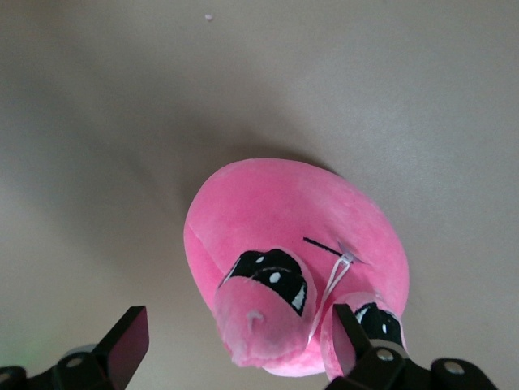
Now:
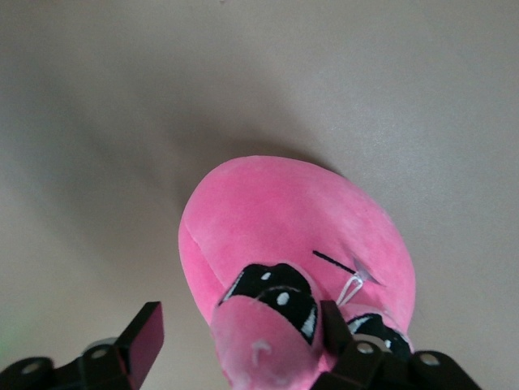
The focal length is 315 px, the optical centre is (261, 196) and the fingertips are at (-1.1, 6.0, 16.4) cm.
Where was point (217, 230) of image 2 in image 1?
[217, 225]
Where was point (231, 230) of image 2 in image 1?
[229, 224]
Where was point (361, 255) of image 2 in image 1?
[349, 240]
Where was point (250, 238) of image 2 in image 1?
[246, 229]
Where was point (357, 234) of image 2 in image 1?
[345, 222]
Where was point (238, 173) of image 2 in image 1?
[234, 174]
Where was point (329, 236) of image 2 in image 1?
[318, 223]
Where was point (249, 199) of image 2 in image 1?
[244, 195]
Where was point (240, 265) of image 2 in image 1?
[238, 253]
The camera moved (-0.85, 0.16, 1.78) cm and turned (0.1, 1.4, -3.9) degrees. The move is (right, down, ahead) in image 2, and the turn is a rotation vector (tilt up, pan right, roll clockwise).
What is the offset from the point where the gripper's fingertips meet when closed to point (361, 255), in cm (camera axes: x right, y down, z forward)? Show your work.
Match in image 1: (349, 240)
Lens distortion: small
With the camera's turn undone = (349, 240) rotated by (-0.1, -1.4, 3.9) degrees = (338, 246)
Parallax in x = 338 − 361 = -23 px
Pixels from centre = 338 − 261 = 77 px
Depth = (focal length × move right − pixels from centre × move ahead) / parallax = (315 × (-0.85) − 77 × 1.78) / (-23) = (-267.75 − 137.06) / (-23) = -404.81 / (-23) = 17.6 cm
Right of the camera = (x − centre x) × depth / focal length = (361 − 261) × 17.6 / 315 = 5.6 cm
Down from the camera = (y − centre y) × depth / focal length = (255 − 196) × 17.6 / 315 = 3.3 cm
From the fingertips = (right, down, depth) − fingertips = (5.6, 3.3, 17.6) − (-1.1, 6.0, 16.4) = (6.7, -2.7, 1.2) cm
Would closing now pinch that exact spot? no
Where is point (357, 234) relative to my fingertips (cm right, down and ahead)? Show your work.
Match in image 1: (345, 222)
Lens distortion: small
With the camera's turn undone = (345, 222) rotated by (-0.1, -1.4, 3.9) degrees = (335, 228)
Parallax in x = 335 − 357 = -22 px
Pixels from centre = 335 − 261 = 74 px
Depth = (focal length × move right − pixels from centre × move ahead) / parallax = (315 × (-0.85) − 74 × 1.78) / (-22) = (-267.75 − 131.72) / (-22) = -399.47 / (-22) = 18.2 cm
Right of the camera = (x − centre x) × depth / focal length = (357 − 261) × 18.2 / 315 = 5.5 cm
Down from the camera = (y − centre y) × depth / focal length = (234 − 196) × 18.2 / 315 = 2.2 cm
From the fingertips = (right, down, depth) − fingertips = (5.5, 2.2, 18.2) − (-1.1, 6.0, 16.4) = (6.6, -3.8, 1.8) cm
Would closing now pinch that exact spot? no
